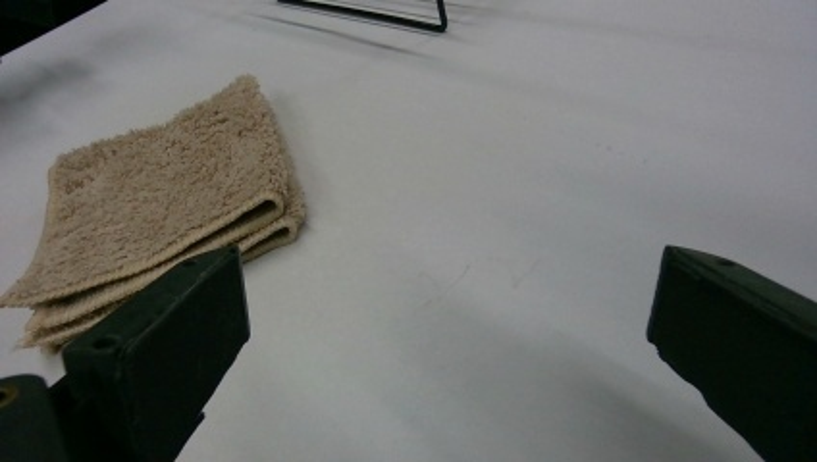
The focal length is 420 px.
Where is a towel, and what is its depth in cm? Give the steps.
Pixel: (178, 189)
Opposite edges: (29, 265), (285, 149)
Span in pixels = √((285 - 29)² + (265 - 149)²) = 281 px
Physical span ≈ 12.9 cm
Depth = focal length · physical span / span in pixels = 420 · 12.9 / 281 = 19.3 cm
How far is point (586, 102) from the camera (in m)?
0.195
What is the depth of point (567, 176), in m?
0.171
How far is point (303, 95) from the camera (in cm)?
26.2
